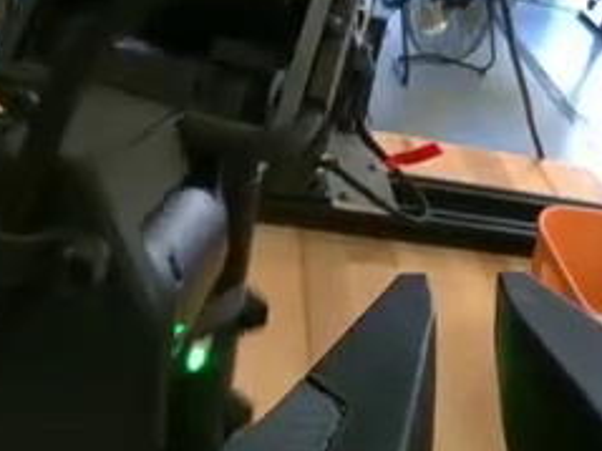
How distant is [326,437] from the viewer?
0.215 feet

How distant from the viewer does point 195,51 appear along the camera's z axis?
21.7 centimetres

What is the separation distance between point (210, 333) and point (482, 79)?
3.502m

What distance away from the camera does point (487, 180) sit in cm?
73.5

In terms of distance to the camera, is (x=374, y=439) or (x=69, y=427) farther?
(x=69, y=427)

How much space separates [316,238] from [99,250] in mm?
440

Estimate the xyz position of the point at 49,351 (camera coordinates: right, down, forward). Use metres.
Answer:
(-0.048, 0.024, 0.167)

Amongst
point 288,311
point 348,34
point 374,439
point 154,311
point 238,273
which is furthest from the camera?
point 288,311

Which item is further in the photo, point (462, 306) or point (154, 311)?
point (462, 306)

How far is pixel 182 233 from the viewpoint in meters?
0.185

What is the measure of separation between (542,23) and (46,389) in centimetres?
490.6

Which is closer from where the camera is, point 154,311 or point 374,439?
point 374,439

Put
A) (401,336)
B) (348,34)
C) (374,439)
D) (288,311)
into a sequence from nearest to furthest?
(374,439)
(401,336)
(348,34)
(288,311)

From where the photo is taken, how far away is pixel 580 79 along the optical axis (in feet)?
13.192

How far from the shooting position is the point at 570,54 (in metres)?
4.340

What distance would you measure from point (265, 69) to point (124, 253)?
7.2cm

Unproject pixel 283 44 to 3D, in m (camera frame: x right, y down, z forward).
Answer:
(-0.004, -0.047, 0.214)

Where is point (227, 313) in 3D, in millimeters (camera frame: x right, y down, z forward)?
(-21, 26, 254)

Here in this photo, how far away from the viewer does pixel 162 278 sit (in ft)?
0.558

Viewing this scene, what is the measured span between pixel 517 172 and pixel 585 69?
3.720m

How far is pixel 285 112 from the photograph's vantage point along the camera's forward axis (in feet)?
0.672

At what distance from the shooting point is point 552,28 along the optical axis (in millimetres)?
4645

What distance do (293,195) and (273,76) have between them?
0.397m
